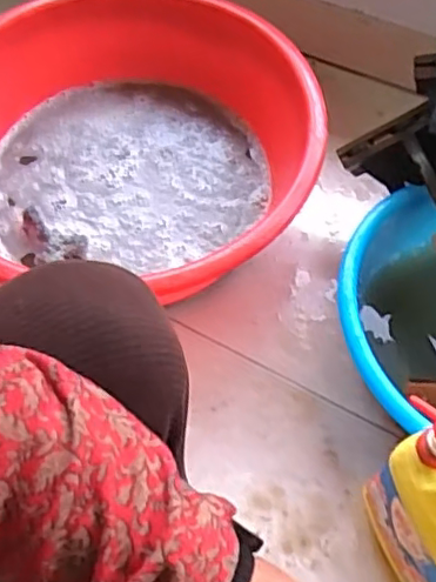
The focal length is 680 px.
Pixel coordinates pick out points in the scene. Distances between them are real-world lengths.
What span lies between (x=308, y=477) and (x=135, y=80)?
0.672 m

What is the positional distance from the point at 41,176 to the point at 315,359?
0.489m

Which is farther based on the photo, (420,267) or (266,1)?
(266,1)

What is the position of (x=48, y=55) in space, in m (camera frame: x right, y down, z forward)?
(-0.268, -0.373, 1.023)

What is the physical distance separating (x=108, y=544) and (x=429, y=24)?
975 millimetres

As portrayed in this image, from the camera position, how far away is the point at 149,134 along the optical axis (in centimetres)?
105.2

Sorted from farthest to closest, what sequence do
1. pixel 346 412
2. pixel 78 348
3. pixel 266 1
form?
pixel 266 1 > pixel 346 412 > pixel 78 348

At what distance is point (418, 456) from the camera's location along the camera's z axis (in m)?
0.645

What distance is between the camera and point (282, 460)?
83.1cm

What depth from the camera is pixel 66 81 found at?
1066 millimetres

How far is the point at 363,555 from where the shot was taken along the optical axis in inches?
31.32

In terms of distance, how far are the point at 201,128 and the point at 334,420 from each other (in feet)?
1.607

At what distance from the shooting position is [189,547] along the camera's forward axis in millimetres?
318

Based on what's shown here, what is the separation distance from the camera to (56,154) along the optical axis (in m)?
1.054

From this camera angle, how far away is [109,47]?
105.7cm

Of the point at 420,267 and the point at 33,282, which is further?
the point at 420,267

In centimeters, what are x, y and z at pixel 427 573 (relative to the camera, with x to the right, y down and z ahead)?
(19.1, 25.8, 68.5)

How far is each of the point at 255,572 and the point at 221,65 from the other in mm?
858

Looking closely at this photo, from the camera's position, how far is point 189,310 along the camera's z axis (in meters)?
0.954

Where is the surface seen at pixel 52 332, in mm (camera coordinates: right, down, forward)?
(-92, 23, 372)

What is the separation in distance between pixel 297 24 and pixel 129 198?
1.494 ft

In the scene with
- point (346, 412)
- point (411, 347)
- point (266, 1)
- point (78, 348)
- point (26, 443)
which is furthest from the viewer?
point (266, 1)

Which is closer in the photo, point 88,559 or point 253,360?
point 88,559
